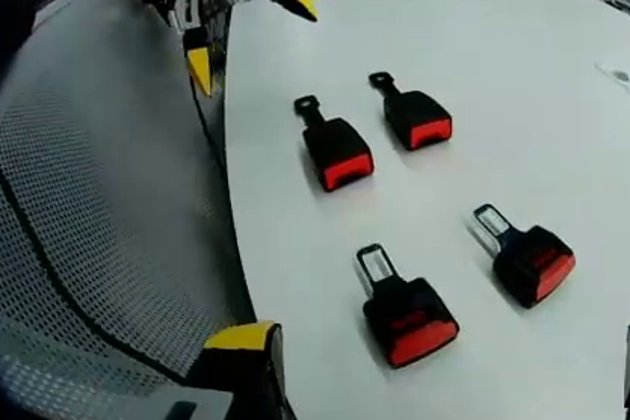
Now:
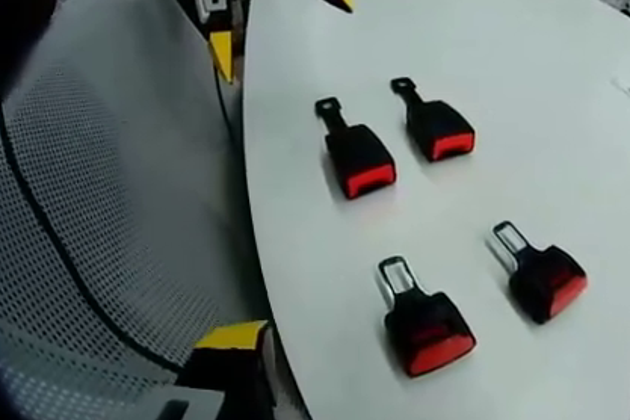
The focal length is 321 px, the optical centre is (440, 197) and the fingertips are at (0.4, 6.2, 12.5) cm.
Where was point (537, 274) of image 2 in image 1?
[520, 256]
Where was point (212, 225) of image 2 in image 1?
[196, 229]
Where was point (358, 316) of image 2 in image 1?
[338, 307]
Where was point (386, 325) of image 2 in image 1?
[365, 315]
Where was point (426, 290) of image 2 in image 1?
[405, 277]
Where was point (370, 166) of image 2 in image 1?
[348, 158]
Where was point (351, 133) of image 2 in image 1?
[328, 127]
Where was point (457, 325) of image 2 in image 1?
[438, 311]
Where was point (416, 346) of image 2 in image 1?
[397, 335]
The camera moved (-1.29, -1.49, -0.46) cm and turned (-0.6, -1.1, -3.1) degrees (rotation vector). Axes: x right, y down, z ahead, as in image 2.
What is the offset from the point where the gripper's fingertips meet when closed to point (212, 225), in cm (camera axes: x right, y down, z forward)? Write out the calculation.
In image 1: (196, 229)
Lens distortion: too large to triangulate
Depth by eye ≈ 23.7 cm
Right of the camera ≈ -20.8 cm
Down from the camera ≈ 2.6 cm
From the fingertips = (right, down, depth) − fingertips = (-20.8, 2.6, 23.7) − (0.4, 6.2, 12.5) = (-21.2, -3.6, 11.2) cm
Between the fingers? no
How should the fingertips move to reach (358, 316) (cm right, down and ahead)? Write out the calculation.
In image 1: (338, 307)
Lens distortion: too large to triangulate
Depth by eye ≈ 21.7 cm
Right of the camera ≈ -6.0 cm
Down from the camera ≈ 8.7 cm
From the fingertips = (right, down, depth) − fingertips = (-6.0, 8.7, 21.7) − (0.4, 6.2, 12.5) = (-6.4, 2.5, 9.2) cm
Between the fingers? no
